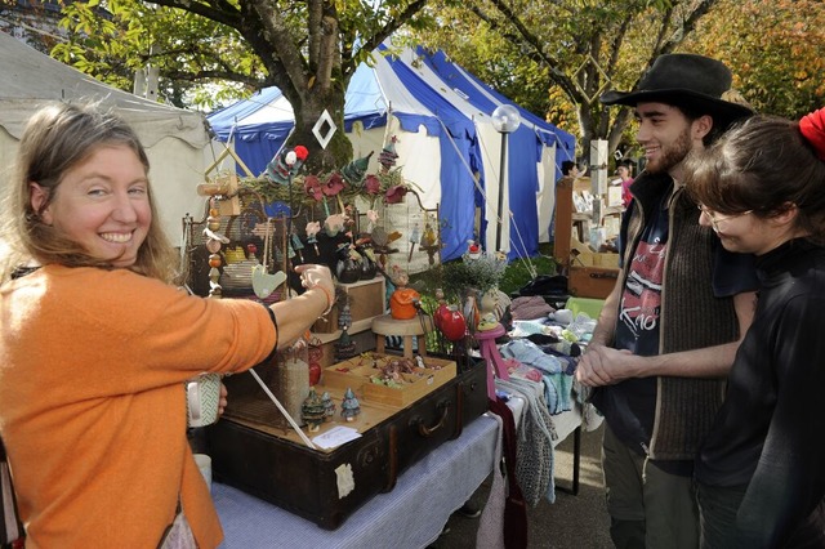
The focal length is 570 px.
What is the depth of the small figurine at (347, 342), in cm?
195.7
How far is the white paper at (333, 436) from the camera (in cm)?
144.5
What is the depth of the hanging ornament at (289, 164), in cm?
175.1
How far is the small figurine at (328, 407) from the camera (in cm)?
157.0
